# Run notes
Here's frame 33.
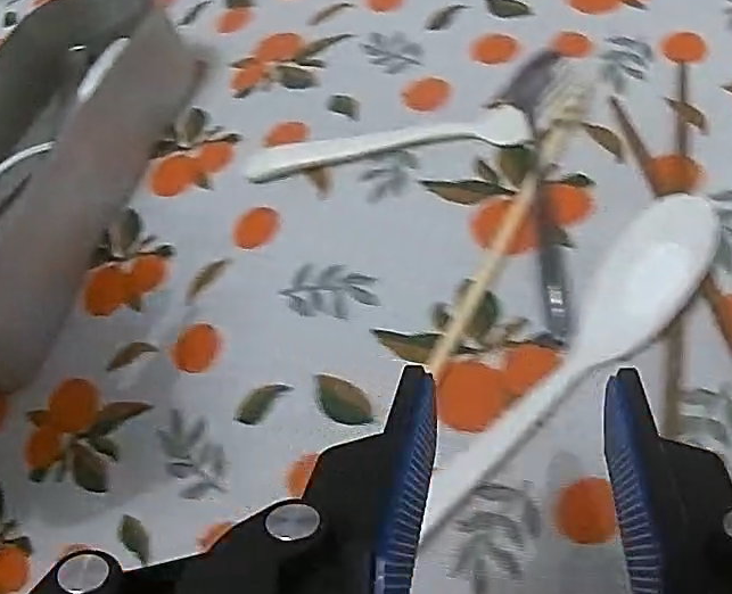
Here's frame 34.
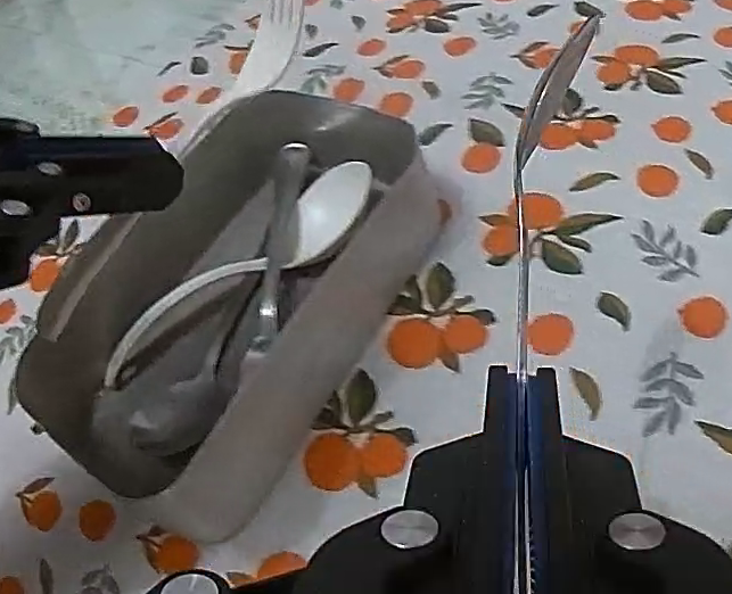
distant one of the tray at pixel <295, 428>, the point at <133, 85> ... the point at <133, 85>
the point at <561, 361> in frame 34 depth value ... 285 mm
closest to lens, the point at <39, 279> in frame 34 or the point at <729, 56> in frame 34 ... the point at <729, 56> in frame 34
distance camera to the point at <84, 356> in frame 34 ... 332 mm
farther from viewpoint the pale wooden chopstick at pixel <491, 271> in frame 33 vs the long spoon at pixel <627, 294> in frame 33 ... the pale wooden chopstick
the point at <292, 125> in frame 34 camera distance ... 375 mm
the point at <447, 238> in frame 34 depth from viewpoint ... 341 mm
